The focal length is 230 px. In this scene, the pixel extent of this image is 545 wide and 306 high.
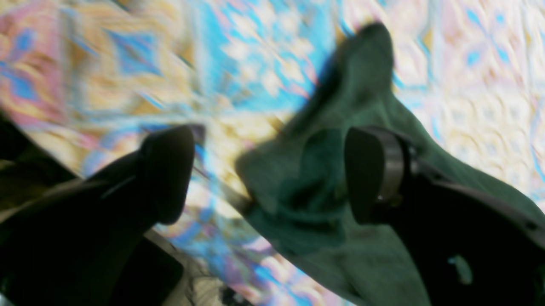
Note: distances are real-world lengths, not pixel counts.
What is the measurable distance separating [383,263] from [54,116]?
0.246m

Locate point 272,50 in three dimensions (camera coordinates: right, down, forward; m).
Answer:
(-0.003, -0.075, 0.165)

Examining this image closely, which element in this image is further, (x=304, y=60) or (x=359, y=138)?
(x=304, y=60)

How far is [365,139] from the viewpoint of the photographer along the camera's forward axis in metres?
0.081

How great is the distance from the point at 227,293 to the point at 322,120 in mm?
149

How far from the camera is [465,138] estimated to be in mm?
189

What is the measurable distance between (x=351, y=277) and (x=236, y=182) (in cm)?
10.7

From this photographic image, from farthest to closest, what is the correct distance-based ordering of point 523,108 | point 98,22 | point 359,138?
point 523,108, point 98,22, point 359,138

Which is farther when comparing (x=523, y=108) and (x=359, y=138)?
(x=523, y=108)

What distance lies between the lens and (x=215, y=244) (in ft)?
0.558

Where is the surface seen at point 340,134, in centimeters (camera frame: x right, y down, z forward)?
(4.5, -1.5, 16.2)

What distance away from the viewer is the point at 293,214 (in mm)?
153

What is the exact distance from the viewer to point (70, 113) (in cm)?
15.5

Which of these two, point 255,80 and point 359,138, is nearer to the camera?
point 359,138

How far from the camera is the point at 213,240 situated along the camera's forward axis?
0.170 m

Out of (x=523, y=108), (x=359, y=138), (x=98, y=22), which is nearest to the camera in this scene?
(x=359, y=138)

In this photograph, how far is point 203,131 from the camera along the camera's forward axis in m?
0.164

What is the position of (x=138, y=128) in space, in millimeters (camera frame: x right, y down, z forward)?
(-96, -19, 160)

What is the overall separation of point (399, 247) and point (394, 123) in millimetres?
90

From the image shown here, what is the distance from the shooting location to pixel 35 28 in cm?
14.7

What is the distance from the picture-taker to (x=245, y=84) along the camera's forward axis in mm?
165

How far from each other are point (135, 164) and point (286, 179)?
10.2cm

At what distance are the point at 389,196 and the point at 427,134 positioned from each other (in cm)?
14.1
